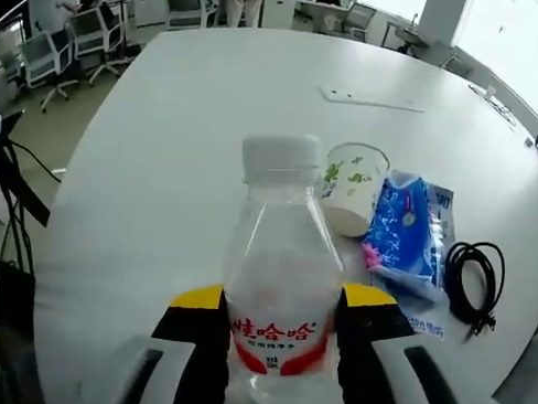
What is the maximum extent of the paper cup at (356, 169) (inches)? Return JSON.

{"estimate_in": 3.6}

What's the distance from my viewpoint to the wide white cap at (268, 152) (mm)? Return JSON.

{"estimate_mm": 84}

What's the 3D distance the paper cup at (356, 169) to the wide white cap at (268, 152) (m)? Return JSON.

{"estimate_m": 0.149}

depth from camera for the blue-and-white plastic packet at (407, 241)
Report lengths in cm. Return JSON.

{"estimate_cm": 20.4}

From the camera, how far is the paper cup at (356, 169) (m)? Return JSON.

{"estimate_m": 0.213}

